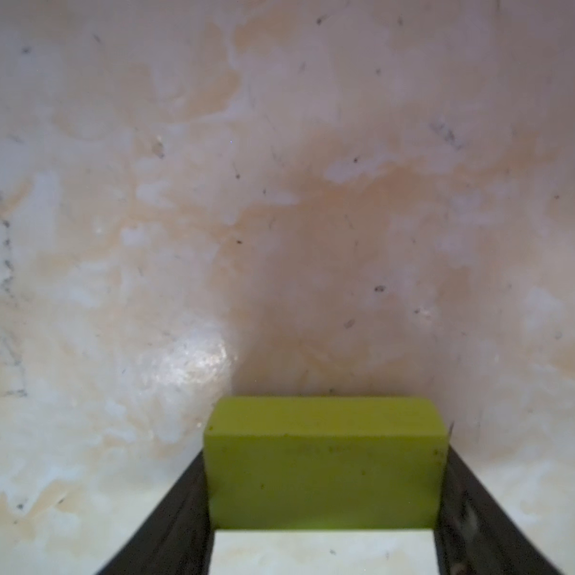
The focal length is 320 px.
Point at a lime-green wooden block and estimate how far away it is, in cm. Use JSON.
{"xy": [310, 462], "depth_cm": 8.1}
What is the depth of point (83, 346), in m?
0.09
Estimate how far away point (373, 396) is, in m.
0.10
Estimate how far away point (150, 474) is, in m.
0.10
